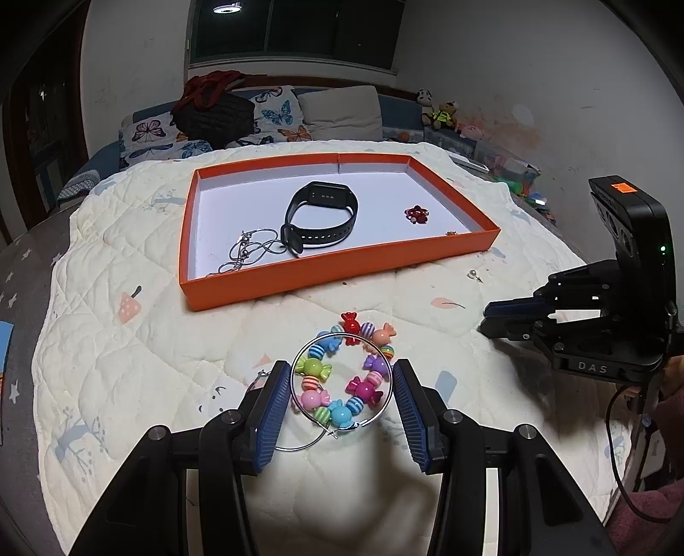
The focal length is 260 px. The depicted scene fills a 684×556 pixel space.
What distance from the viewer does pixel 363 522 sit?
0.299 feet

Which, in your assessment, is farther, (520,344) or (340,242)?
(340,242)

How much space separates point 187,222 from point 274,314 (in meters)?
0.114

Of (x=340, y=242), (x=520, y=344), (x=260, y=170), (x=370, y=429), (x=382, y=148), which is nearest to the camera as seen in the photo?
(x=370, y=429)

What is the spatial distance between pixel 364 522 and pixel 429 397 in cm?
7.5

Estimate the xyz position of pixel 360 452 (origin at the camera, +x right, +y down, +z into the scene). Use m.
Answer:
(0.009, 0.080, 0.118)

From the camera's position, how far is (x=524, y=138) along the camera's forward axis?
130.6 cm

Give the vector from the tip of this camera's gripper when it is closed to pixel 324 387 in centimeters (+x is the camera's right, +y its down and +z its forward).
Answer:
(-1.0, 1.7, 1.4)

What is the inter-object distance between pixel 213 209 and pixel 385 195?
0.654 ft

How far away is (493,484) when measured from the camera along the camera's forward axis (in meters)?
0.105

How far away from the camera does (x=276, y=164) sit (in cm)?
28.5

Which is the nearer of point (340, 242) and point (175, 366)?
point (175, 366)

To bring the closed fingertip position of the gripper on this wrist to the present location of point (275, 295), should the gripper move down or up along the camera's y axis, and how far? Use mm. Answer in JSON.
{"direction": "up", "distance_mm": 36}

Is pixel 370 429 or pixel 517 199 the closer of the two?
pixel 370 429

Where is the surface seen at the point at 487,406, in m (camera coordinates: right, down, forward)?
(0.094, 0.071, 0.140)

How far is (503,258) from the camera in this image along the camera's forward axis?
0.256 metres

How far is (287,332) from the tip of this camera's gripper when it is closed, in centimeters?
5.2

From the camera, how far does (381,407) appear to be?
0.450ft

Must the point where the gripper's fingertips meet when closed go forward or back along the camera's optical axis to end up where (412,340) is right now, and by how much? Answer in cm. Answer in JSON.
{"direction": "forward", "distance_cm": 4.2}

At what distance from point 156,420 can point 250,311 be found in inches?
3.84

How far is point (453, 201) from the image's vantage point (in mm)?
291

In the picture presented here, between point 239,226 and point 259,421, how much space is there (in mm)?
198

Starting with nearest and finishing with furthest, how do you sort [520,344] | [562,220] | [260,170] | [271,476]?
[271,476] < [520,344] < [260,170] < [562,220]

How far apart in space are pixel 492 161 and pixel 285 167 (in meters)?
1.746

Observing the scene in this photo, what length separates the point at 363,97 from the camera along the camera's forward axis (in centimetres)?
149.2

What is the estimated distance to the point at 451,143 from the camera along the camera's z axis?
5.353ft

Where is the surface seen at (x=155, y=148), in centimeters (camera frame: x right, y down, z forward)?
(-104.4, -82.9, 101.2)
